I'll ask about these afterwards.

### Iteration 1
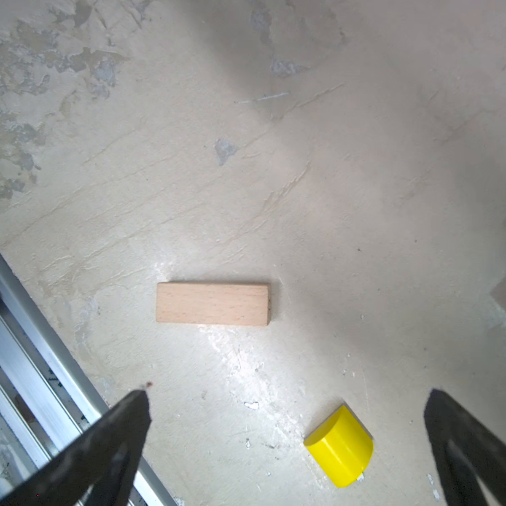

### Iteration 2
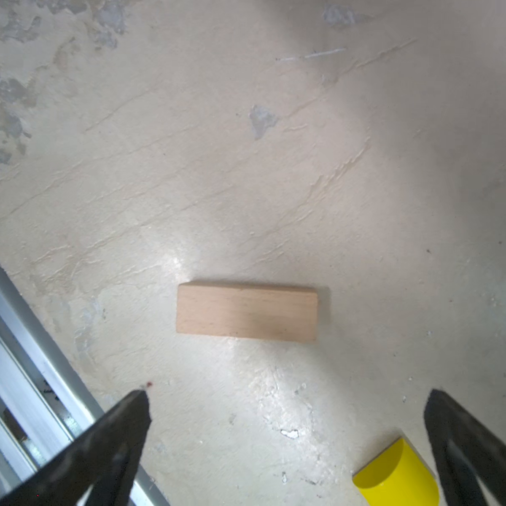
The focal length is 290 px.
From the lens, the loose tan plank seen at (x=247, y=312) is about 14.9cm away.
